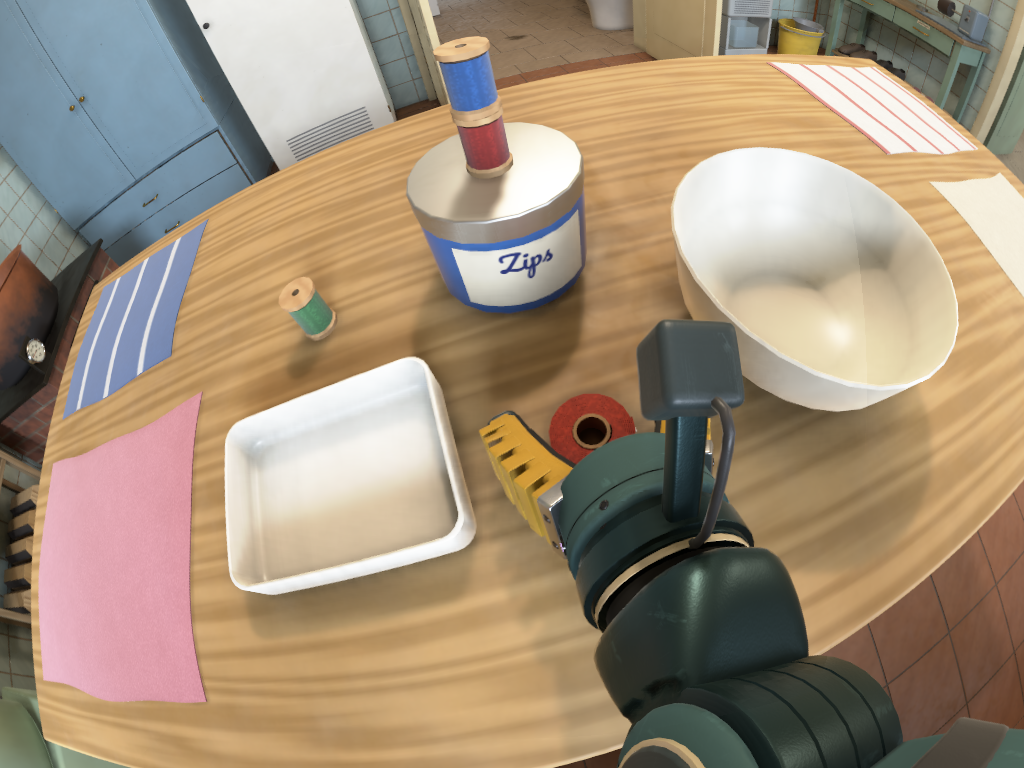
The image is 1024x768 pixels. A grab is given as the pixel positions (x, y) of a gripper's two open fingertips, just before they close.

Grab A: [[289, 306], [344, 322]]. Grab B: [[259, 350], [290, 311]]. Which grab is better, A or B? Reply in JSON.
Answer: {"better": "A", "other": "finger_hits_object"}

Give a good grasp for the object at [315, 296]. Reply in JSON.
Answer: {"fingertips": [[290, 337], [338, 295]]}

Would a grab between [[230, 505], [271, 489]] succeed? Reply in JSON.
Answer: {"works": true}

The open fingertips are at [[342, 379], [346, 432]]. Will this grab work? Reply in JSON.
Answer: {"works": true}

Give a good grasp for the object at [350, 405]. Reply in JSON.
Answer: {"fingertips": [[318, 384], [342, 441]]}

